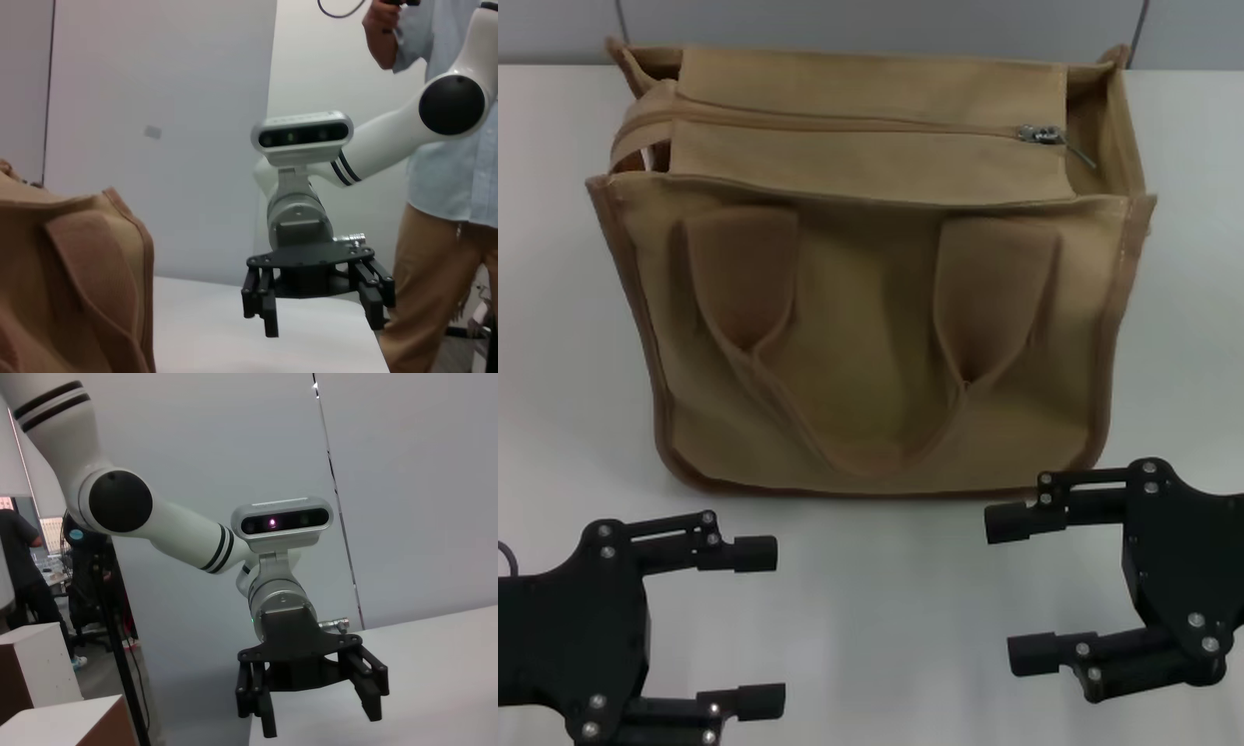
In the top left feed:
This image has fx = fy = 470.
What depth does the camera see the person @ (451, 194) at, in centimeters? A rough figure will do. 99 cm
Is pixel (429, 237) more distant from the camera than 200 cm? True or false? False
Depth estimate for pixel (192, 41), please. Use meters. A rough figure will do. 0.84 m
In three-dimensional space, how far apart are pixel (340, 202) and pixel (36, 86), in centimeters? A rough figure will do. 176 cm
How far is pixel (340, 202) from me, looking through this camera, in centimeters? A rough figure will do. 235 cm
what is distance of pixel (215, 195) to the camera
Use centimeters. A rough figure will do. 87 cm
